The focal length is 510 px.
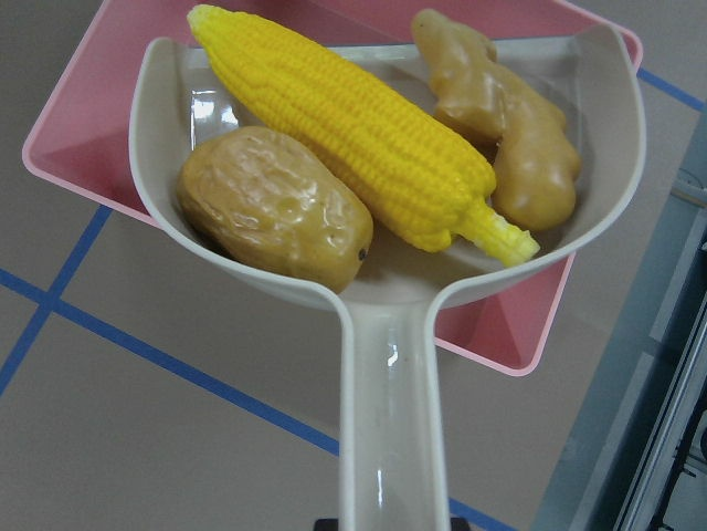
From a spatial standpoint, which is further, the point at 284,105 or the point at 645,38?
the point at 645,38

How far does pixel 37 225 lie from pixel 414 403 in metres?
0.358

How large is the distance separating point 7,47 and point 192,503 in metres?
0.377

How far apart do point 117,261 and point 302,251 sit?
253mm

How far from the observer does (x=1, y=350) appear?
0.373 m

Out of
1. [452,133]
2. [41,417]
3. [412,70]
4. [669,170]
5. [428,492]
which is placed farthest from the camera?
[669,170]

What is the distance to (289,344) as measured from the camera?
0.393m

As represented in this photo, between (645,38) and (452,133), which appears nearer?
(452,133)

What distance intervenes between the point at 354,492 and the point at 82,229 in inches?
13.34

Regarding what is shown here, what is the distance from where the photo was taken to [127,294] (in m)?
0.386

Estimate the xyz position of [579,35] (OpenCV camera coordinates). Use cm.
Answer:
(10.5, -10.8, 23.9)

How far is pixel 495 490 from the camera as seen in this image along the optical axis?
0.395 metres

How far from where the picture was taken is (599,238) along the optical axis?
0.427 m

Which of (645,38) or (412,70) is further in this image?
(645,38)

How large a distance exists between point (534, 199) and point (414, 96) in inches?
3.03

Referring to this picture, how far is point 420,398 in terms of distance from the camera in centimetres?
14.3

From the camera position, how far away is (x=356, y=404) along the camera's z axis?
0.145m

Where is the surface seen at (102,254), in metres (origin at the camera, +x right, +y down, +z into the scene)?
(-0.190, -0.010, 0.387)

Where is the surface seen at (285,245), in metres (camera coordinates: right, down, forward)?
(-0.025, -0.009, 0.189)

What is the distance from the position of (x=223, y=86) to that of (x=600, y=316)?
1.117 ft

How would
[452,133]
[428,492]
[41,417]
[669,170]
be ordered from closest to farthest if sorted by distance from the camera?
[428,492] → [452,133] → [41,417] → [669,170]

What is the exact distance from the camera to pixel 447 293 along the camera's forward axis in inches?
6.03

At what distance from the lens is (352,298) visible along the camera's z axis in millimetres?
221
